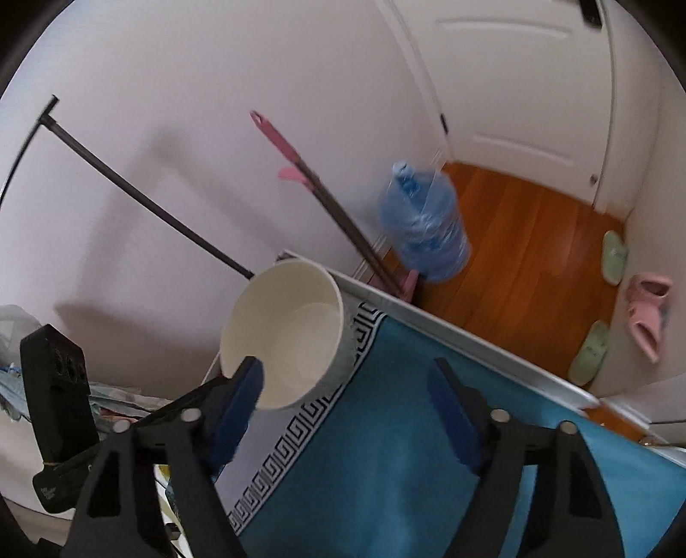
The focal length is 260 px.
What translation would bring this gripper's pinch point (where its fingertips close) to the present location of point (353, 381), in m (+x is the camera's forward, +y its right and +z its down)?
(0.065, 0.006, 0.032)

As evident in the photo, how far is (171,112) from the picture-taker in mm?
395

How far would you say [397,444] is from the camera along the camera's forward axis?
0.158 m

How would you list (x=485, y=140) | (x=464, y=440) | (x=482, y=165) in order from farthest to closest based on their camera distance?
(x=482, y=165) > (x=485, y=140) > (x=464, y=440)

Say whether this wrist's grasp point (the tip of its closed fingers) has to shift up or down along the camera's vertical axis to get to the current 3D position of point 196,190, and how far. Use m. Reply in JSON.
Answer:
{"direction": "up", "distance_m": 0.283}

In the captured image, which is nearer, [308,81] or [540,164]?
[308,81]

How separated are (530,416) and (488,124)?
1.163 m

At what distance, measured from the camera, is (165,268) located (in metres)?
0.567

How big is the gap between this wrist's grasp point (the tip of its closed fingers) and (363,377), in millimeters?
69

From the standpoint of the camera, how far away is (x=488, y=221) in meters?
0.946

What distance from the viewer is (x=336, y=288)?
0.590 feet

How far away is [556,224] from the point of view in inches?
30.50

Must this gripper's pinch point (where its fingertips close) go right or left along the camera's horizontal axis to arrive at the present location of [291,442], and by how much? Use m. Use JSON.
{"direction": "left", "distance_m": 0.047}

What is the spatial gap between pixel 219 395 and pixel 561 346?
95.2 centimetres

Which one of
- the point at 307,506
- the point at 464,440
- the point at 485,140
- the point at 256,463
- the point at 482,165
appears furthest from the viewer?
the point at 482,165

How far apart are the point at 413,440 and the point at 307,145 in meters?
0.766

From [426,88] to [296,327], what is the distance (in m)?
1.138

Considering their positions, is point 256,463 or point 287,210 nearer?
point 256,463

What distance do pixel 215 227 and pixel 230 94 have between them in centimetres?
35.1

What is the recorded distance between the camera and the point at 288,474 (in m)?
0.188

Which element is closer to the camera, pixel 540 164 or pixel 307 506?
pixel 307 506

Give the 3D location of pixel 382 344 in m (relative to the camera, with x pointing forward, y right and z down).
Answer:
(0.193, 0.029, 0.039)

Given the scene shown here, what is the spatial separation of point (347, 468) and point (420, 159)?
3.976 ft

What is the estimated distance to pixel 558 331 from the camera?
2.155 ft

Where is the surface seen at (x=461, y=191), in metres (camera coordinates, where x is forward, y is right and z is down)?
(1.065, 0.540, -0.461)

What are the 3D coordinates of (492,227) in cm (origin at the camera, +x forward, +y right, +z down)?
(92.7, 60.4, -25.9)

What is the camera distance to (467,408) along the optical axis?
74mm
